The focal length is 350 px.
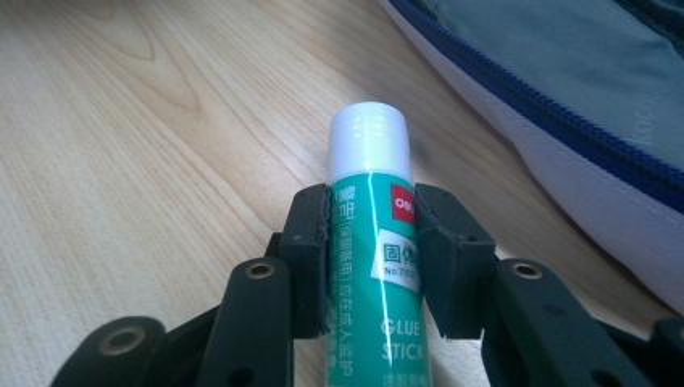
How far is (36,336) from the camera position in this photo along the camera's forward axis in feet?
0.322

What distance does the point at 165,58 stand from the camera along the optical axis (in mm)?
152

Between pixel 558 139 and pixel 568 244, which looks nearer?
pixel 558 139

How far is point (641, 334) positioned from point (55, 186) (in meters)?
0.190

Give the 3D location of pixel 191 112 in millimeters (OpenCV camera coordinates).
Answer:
(-59, -32, 137)

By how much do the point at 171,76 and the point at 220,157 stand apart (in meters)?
0.049

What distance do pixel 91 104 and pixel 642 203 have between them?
0.184 meters

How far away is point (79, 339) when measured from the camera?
0.320 ft

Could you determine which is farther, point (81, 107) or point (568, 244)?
point (81, 107)

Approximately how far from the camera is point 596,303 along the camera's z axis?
101 mm

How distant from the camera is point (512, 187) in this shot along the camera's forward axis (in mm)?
120

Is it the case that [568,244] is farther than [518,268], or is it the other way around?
[568,244]

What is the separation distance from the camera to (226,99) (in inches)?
5.53

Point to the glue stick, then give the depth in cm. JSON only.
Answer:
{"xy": [371, 234], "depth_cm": 8.0}

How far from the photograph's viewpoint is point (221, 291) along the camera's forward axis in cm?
10.4

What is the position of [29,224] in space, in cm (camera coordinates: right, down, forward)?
(-10.3, 1.1, 11.5)

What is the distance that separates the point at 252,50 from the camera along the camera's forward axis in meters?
0.154
